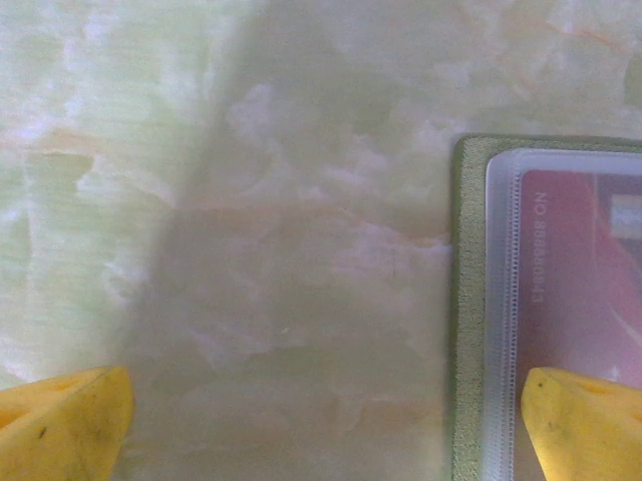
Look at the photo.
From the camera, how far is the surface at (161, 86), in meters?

0.099 m

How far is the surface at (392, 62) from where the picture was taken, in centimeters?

10.5 cm

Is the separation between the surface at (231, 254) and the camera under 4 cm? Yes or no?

no

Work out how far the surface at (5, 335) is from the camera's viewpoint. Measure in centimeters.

9.4 cm

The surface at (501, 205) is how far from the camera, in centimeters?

9.9 cm

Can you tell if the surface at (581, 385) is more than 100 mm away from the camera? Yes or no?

no

